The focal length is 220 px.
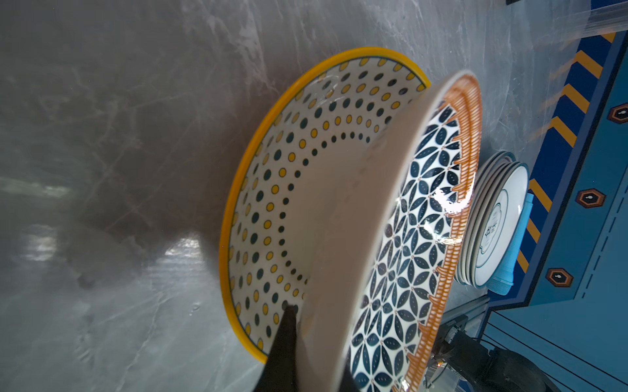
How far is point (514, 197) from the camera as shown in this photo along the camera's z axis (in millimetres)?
352

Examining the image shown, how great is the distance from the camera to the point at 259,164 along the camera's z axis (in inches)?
4.36

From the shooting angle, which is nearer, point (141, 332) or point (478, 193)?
point (141, 332)

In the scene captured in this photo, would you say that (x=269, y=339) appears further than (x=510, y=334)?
No

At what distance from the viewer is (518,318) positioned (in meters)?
0.605

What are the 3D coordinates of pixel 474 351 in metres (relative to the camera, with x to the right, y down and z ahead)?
(0.312, 0.275, 0.407)

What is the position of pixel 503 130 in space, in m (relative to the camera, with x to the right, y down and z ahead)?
(0.336, -0.098, 0.373)

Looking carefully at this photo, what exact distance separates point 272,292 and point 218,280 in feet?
0.116

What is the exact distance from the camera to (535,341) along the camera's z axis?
22.74 inches

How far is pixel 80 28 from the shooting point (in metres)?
0.081

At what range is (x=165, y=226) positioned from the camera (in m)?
0.113

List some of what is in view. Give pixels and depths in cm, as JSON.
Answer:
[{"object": "dotted plate", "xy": [271, 189], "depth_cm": 13.2}]

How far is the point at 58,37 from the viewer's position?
79 mm

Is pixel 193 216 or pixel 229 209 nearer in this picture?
pixel 229 209

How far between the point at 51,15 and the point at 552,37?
668mm

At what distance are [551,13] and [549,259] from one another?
1.767ft

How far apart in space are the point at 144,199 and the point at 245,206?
47mm

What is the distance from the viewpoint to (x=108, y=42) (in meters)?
0.086
